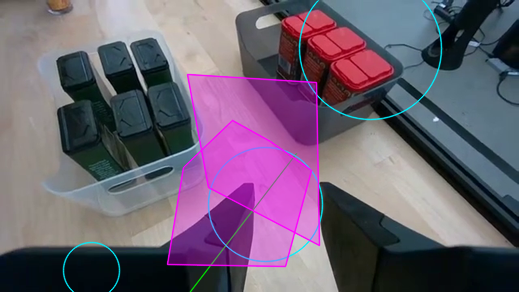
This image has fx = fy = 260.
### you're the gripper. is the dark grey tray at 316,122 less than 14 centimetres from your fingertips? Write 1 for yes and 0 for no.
0

